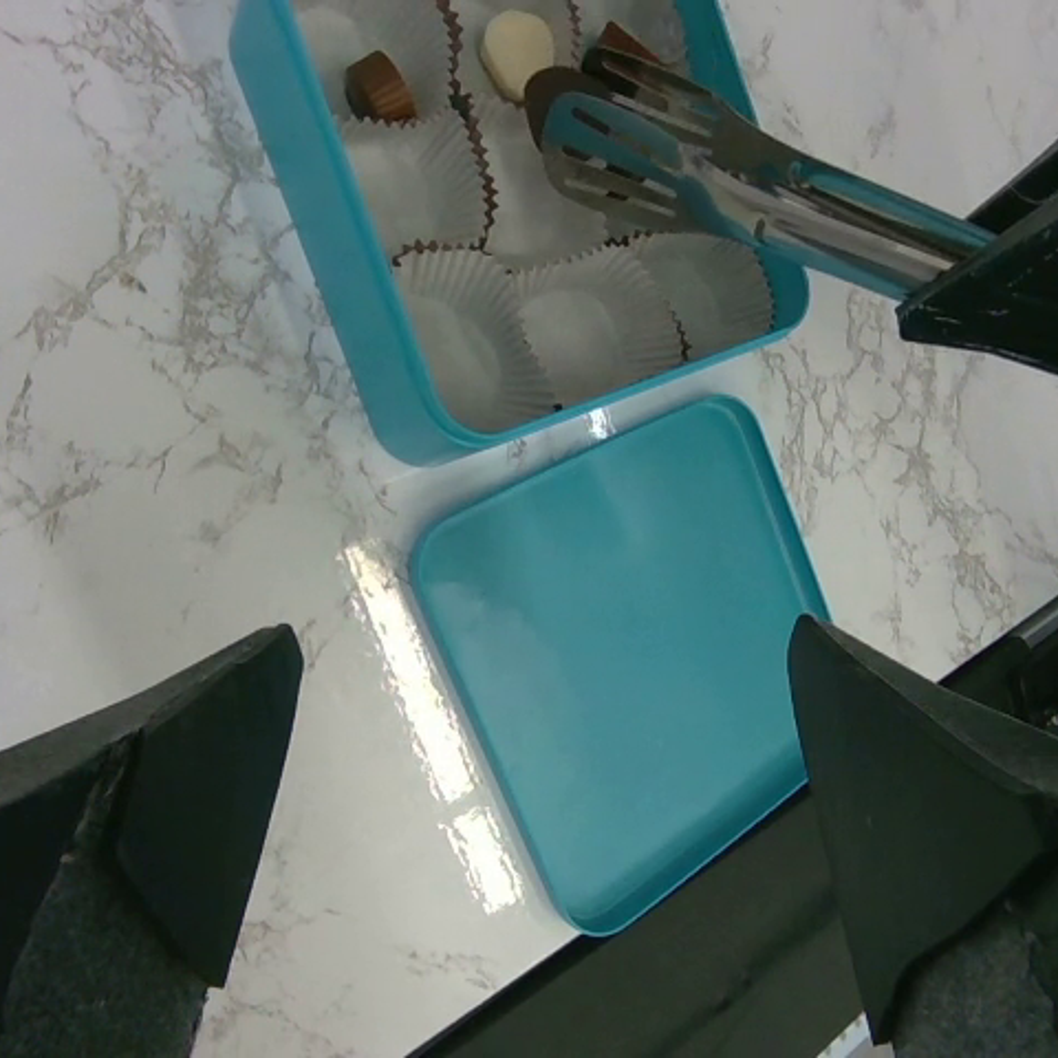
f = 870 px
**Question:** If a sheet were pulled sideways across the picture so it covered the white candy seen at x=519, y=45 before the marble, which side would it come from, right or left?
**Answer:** Right

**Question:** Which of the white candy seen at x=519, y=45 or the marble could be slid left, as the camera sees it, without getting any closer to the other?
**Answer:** The marble

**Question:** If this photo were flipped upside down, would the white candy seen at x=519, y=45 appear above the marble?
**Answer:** No

